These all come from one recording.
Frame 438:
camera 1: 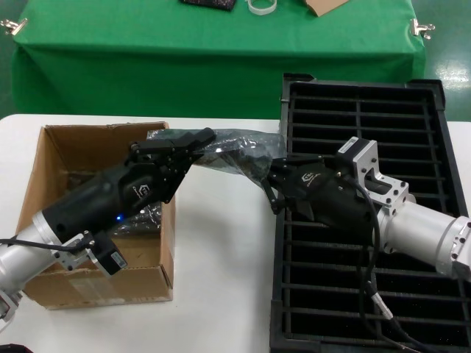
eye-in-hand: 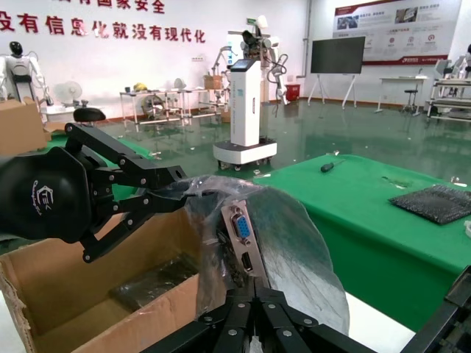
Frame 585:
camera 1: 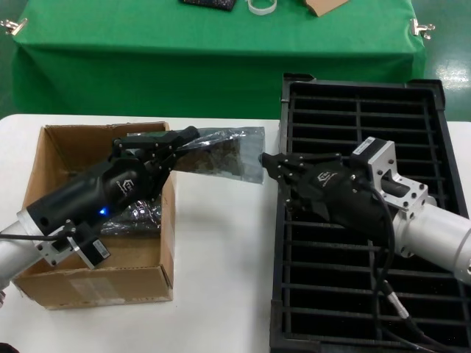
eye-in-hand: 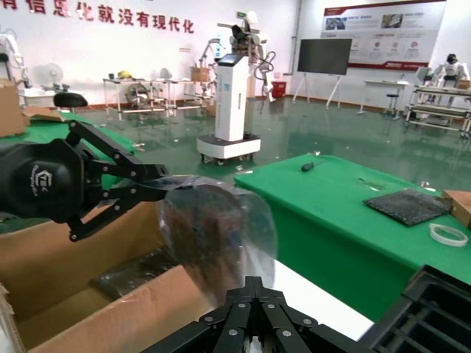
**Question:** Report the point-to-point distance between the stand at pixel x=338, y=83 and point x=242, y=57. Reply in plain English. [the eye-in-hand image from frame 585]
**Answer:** The Euclidean distance from the stand at pixel x=338, y=83 to point x=242, y=57 measures 4.60 meters.

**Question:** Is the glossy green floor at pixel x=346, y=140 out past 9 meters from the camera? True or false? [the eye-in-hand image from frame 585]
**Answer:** False

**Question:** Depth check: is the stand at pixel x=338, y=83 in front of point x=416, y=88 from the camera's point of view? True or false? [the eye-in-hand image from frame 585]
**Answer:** False

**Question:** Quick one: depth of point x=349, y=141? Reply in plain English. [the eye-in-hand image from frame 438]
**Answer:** Seen from the camera, point x=349, y=141 lies at a depth of 4.40 meters.

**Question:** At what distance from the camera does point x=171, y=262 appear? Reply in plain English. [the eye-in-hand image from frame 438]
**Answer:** Seen from the camera, point x=171, y=262 lies at a depth of 0.61 meters.

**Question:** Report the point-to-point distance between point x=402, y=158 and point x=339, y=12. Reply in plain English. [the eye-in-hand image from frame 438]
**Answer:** The 3D distance between point x=402, y=158 and point x=339, y=12 comes to 4.68 meters.

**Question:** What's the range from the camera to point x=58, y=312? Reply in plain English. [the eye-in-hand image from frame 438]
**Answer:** Measured from the camera, point x=58, y=312 is 0.48 meters away.

